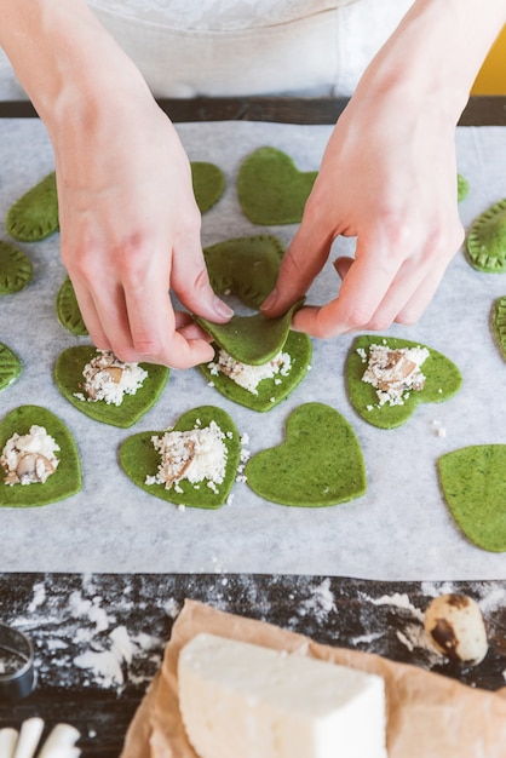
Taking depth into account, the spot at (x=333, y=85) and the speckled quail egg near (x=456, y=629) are 332 millimetres apart.
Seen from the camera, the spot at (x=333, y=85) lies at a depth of 719 millimetres.
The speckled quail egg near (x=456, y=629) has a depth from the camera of 534 millimetres.
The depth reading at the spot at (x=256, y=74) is 707 millimetres.
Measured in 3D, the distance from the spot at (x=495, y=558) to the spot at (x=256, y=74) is 305 millimetres.
